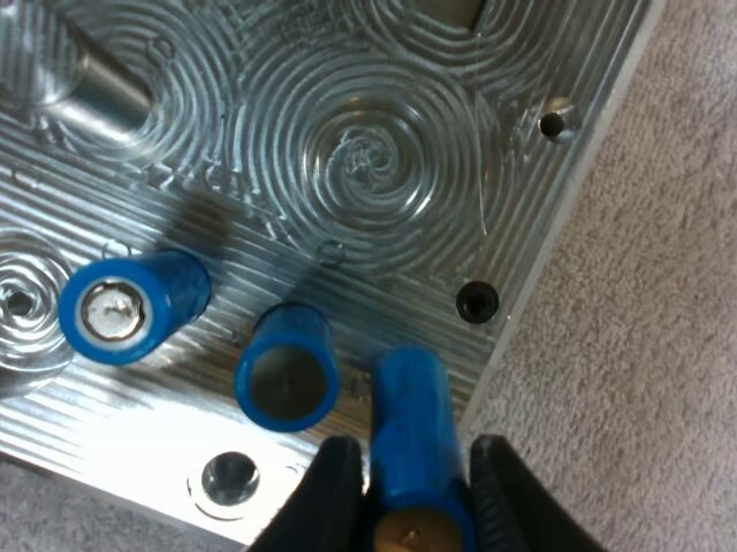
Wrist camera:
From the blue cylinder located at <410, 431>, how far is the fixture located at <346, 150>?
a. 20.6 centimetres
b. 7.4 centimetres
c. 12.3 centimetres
b.
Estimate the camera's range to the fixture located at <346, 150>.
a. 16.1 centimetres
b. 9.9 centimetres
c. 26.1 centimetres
a.
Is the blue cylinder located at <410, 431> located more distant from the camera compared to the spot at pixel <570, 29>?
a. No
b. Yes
a.
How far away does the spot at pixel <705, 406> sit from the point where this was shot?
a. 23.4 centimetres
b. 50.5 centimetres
a.
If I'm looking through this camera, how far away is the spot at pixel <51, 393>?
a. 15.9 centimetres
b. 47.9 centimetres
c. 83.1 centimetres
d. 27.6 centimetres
a.
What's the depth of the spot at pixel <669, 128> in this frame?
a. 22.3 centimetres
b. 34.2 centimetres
a.
